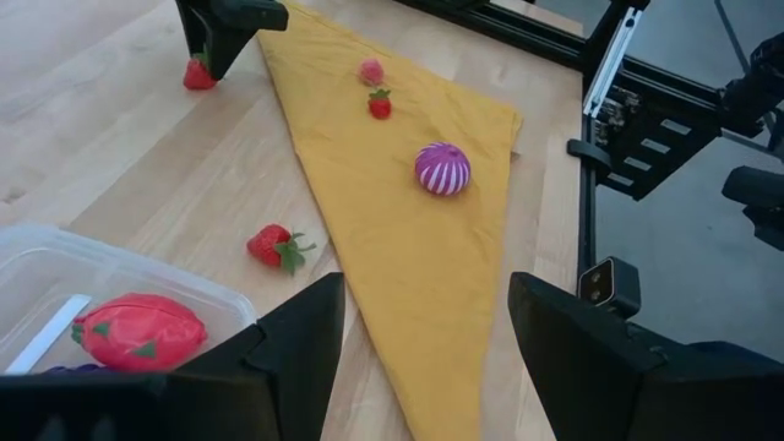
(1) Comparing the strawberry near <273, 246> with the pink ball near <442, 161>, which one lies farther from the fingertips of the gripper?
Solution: the pink ball
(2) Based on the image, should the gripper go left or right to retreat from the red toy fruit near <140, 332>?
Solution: right
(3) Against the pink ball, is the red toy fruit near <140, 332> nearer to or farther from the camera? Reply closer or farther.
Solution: closer
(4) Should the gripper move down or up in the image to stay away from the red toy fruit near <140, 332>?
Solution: up
